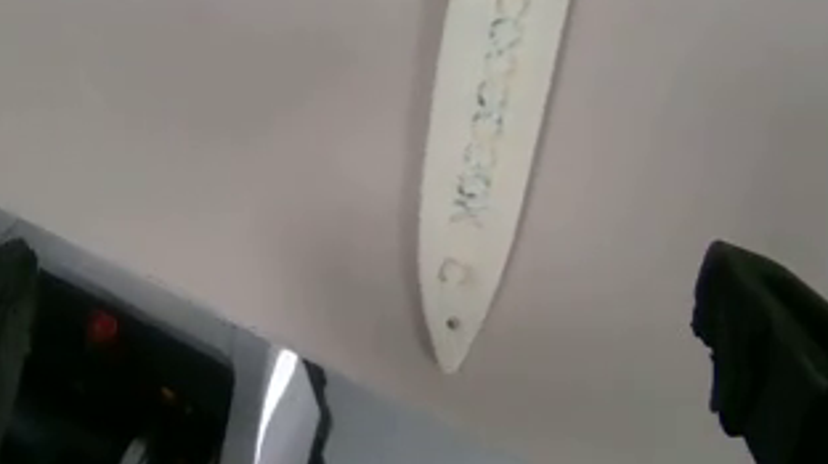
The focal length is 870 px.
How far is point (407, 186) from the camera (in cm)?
20.1
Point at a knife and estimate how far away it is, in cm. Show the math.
Location: (484, 131)
Endpoints: (437, 77), (549, 99)
Span in pixels = √((549 - 437)² + (99 - 77)²) = 114 px
Physical span ≈ 2.6 cm
Distance = focal length · physical span / span in pixels = 870 · 2.6 / 114 = 19.8 cm
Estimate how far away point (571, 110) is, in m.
0.20
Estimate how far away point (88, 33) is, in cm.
19.8
